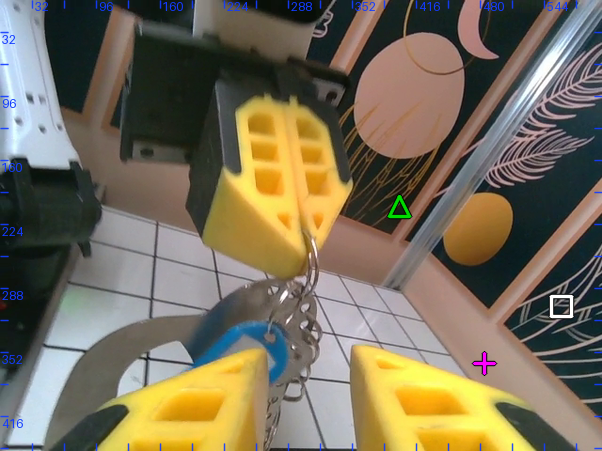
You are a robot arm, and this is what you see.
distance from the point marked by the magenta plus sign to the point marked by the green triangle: 38 cm.
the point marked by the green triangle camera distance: 89 cm.
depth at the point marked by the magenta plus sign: 74 cm.
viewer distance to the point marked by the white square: 66 cm.
